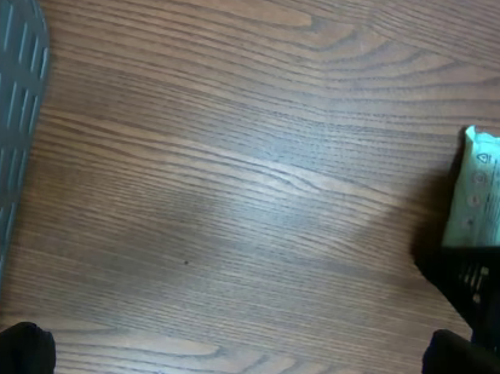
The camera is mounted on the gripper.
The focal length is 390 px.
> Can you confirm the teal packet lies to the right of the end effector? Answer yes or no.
Yes
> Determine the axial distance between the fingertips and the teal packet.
8.7 inches
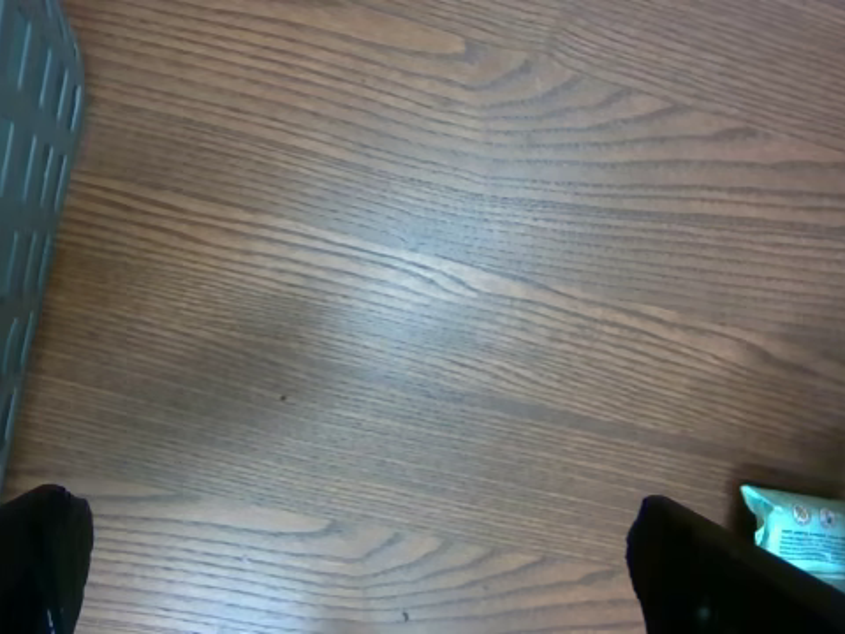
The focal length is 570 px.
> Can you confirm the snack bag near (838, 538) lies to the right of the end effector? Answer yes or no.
Yes
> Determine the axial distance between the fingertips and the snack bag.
7.4 inches
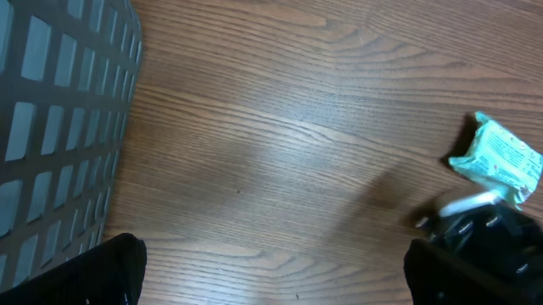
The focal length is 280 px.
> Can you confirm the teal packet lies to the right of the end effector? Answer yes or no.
Yes
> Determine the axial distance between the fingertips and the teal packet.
8.7 inches
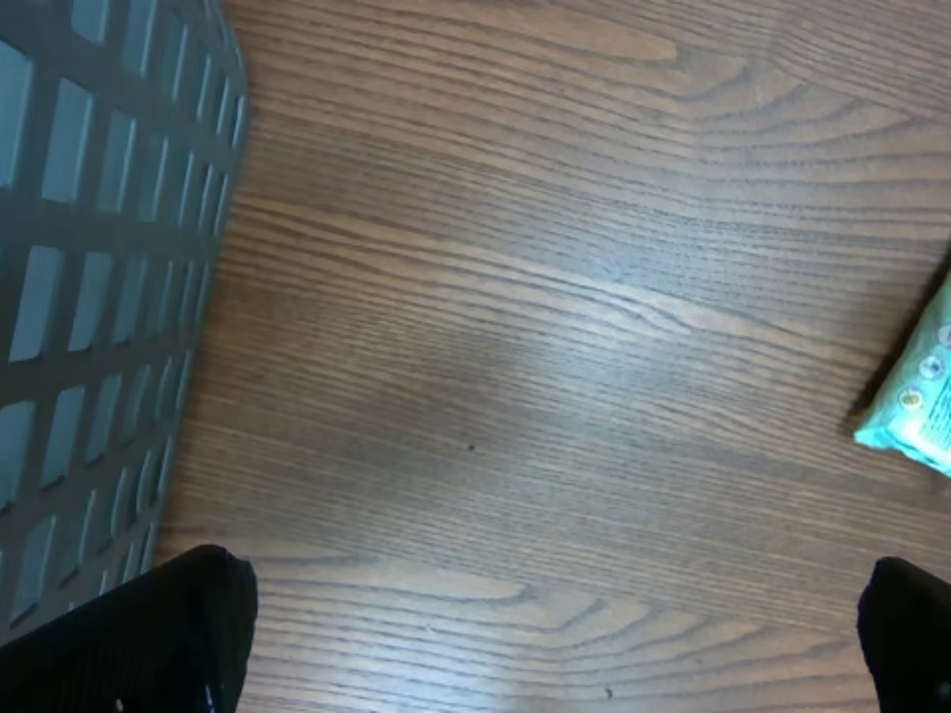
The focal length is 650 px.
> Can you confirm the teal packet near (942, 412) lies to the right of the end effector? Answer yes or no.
Yes
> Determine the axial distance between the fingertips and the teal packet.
8.1 inches
